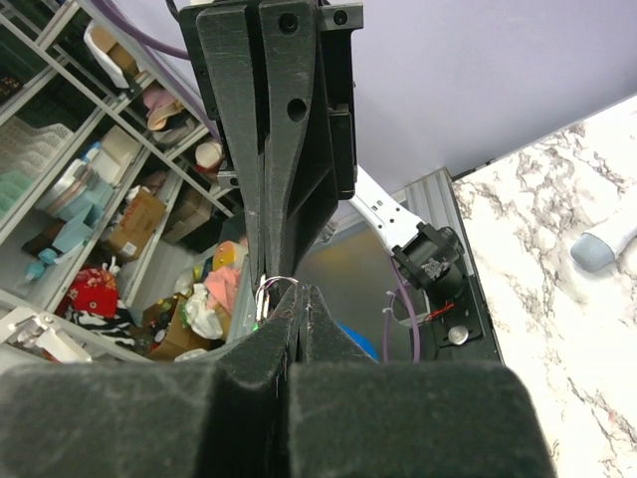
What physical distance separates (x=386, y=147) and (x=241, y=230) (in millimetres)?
2035

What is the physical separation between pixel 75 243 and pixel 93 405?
7.624 ft

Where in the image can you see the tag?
[357, 340]

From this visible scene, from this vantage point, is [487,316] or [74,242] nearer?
[487,316]

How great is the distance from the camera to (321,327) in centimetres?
10.0

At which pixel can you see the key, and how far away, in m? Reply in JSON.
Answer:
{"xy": [260, 304], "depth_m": 0.154}

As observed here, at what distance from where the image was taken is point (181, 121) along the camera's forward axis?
2342 millimetres

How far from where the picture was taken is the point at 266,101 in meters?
0.169

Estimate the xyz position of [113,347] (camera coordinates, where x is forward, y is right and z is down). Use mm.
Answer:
(1866, -998, 510)

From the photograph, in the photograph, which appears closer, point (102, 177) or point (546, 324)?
point (546, 324)

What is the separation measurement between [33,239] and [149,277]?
2.423 ft

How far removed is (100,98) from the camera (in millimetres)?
2347

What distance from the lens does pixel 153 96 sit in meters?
2.224

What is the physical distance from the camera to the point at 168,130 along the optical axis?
7.822ft

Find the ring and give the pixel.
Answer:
(284, 284)

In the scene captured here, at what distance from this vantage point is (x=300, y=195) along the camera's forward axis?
0.178 m

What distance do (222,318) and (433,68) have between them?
1699mm

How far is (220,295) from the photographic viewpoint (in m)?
2.074

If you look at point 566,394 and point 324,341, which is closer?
point 324,341

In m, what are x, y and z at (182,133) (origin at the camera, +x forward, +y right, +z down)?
(2.401, -0.855, -0.661)
